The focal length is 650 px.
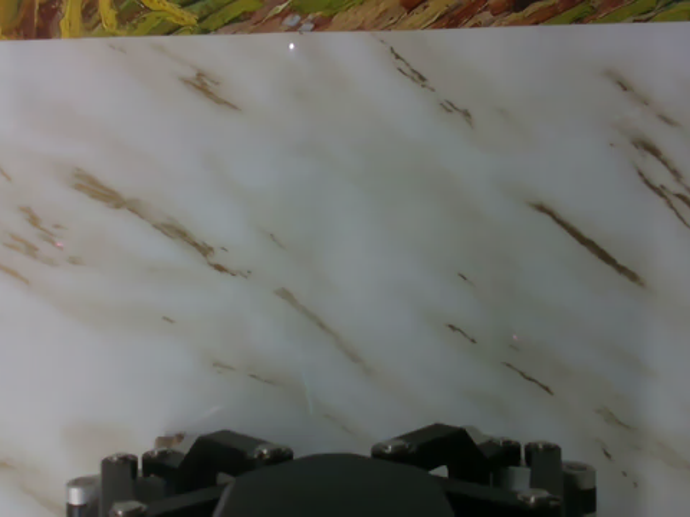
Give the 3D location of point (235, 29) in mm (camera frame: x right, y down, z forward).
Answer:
(-71, -149, 420)

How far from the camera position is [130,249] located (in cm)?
41.9

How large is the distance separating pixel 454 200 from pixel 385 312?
0.282ft

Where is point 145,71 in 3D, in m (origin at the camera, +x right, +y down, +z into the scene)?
(-0.129, -0.121, 0.419)

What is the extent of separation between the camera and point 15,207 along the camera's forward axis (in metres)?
0.417

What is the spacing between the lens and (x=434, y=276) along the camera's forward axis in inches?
16.67

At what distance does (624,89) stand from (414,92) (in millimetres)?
137

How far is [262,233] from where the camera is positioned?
0.421 metres

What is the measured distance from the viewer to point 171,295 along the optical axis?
420 millimetres

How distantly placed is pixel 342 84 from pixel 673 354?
0.278m

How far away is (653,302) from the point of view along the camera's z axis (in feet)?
1.399

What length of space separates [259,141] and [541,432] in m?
0.264

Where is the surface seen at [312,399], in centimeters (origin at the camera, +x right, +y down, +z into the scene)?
(-2.1, 9.2, 42.2)

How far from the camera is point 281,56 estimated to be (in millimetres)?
421

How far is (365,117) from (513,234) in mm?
124

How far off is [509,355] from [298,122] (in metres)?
0.205

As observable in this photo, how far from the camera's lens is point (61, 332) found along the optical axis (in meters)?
0.418

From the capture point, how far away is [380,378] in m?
0.423
